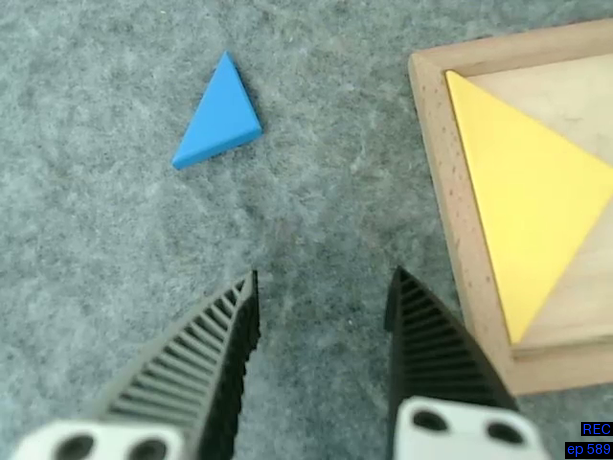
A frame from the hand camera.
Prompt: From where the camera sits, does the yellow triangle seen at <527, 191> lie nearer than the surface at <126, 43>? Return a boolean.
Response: true

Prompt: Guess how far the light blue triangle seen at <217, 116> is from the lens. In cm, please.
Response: 15 cm

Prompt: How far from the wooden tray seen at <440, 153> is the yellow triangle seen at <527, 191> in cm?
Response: 3 cm

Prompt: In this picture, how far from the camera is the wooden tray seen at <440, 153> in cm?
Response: 14 cm

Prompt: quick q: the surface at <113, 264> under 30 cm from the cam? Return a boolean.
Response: true

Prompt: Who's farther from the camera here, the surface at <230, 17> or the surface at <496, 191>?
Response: the surface at <230, 17>

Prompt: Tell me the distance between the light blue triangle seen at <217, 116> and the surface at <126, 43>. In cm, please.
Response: 5 cm

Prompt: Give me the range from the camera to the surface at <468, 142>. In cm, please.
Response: 14 cm

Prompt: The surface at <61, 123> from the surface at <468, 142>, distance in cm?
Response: 14 cm

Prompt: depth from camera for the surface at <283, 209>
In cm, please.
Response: 15 cm

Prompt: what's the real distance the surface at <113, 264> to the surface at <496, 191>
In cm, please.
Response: 13 cm

